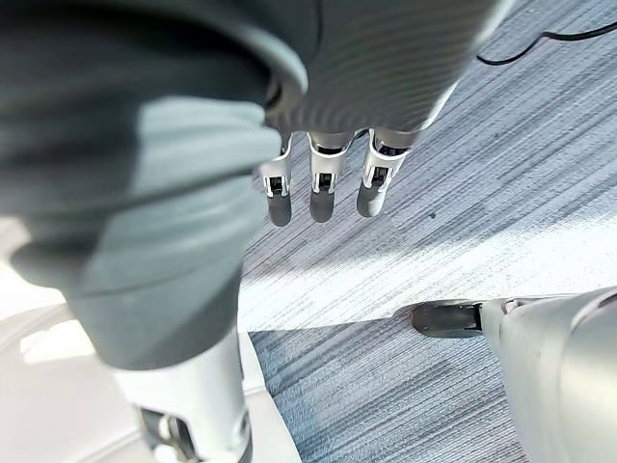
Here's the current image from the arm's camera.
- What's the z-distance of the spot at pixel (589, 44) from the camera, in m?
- 0.511 metres
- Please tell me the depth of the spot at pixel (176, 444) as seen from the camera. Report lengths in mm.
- 69 millimetres
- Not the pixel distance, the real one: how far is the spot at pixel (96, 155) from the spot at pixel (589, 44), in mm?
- 805 millimetres
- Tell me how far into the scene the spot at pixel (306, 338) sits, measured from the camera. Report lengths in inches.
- 24.8 inches
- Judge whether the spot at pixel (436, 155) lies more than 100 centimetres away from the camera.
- nope
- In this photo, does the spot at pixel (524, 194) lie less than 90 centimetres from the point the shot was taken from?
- yep
